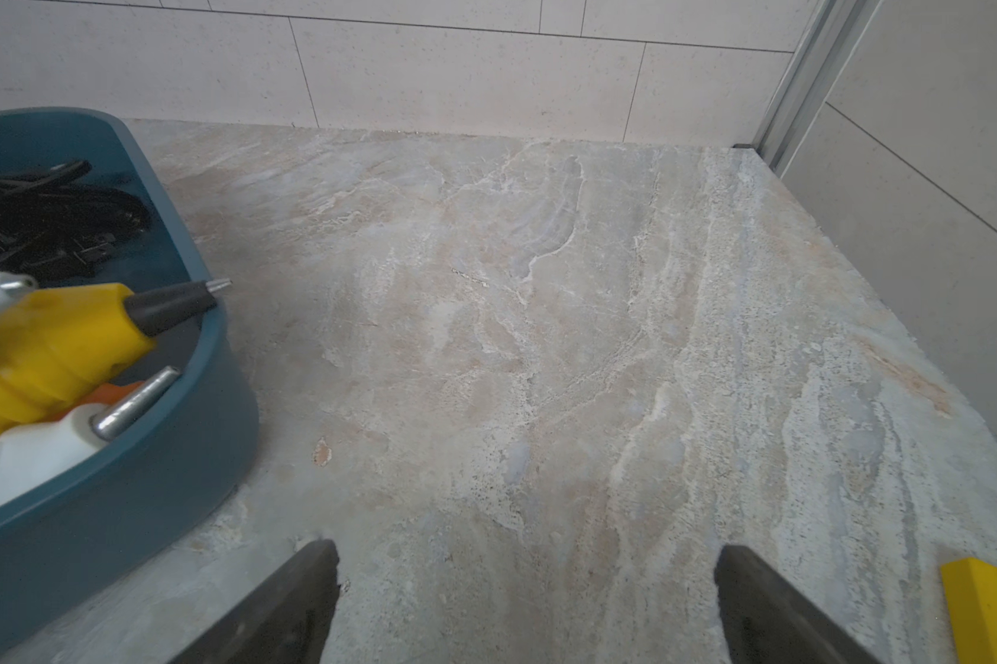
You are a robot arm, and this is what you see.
Question: Left/right offset of the yellow block at (989, 594) with respect to the end effector? A rough figure will do. Tell me briefly.
Answer: 173 mm right, more or less.

Question: Robot, is the dark teal storage box at (59, 542) under 200 mm from your finger tips? (Y/N)
Answer: Y.

Question: How much distance separates the camera from the yellow block at (989, 594)? A rough figure will do. Tell me briefly.
Answer: Depth: 148 mm.

